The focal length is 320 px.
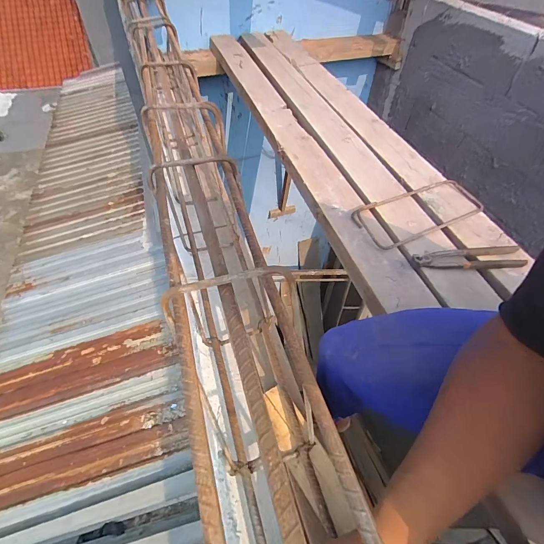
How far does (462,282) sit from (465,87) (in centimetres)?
121.5

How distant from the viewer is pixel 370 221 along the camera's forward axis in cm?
72.6

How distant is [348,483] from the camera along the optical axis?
199 mm

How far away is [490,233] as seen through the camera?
697 millimetres

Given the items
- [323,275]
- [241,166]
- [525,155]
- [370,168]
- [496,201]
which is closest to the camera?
[370,168]

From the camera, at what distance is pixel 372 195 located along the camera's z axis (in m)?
0.772

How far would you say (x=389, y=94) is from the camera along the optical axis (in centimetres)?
185.0

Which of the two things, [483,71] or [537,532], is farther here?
[483,71]

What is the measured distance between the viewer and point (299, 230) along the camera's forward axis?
102.68 inches

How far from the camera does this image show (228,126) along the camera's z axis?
1796 millimetres

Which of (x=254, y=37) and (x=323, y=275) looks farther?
(x=323, y=275)

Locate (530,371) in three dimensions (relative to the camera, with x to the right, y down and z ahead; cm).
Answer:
(24.0, 9.3, 29.5)

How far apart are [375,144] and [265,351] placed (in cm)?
68.1

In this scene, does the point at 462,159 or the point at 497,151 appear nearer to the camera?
the point at 497,151

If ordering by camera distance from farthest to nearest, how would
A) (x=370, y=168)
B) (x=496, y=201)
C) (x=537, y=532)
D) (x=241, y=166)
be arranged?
(x=241, y=166) > (x=496, y=201) > (x=370, y=168) > (x=537, y=532)

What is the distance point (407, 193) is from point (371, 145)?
0.703 feet

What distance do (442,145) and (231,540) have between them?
177.4 centimetres

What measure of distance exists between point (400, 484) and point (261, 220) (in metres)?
2.163

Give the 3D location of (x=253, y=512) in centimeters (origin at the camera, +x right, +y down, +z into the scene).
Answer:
(-2.2, 29.7, 39.1)

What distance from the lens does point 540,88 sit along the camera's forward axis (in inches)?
45.16

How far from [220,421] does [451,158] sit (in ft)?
5.344

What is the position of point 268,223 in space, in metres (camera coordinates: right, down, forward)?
(-0.024, -0.369, 2.424)

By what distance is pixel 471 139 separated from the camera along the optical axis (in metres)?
1.425
